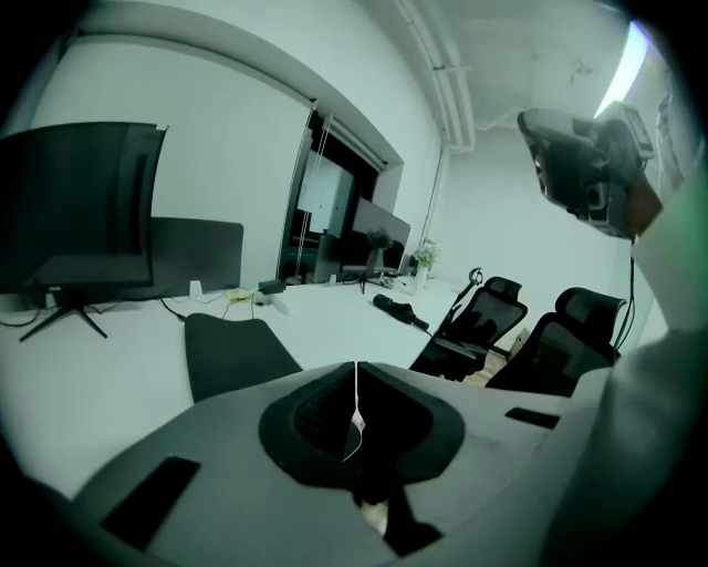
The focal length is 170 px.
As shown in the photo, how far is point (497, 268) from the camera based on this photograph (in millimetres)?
2028

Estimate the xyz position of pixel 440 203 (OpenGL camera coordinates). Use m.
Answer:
(1.404, 1.282, -2.326)

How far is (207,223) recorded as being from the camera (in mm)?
424

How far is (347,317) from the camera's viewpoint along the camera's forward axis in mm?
640

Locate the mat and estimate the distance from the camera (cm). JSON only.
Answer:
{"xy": [235, 352], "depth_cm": 31.9}

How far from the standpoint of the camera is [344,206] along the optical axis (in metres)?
1.376

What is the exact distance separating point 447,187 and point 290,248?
2.653 m

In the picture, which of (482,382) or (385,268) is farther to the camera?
(482,382)

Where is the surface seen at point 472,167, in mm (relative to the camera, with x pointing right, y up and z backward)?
(1901, 1833, -1982)

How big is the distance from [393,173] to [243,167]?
126.7 cm

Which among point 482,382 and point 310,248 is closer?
point 310,248

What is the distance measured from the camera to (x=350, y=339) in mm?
503

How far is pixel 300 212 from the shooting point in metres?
1.051

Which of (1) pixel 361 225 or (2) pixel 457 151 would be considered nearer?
(1) pixel 361 225

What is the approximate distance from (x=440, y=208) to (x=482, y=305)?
180.8 cm

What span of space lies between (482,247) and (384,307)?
2.363m

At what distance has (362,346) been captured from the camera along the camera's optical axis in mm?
485

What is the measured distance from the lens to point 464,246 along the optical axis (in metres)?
2.281
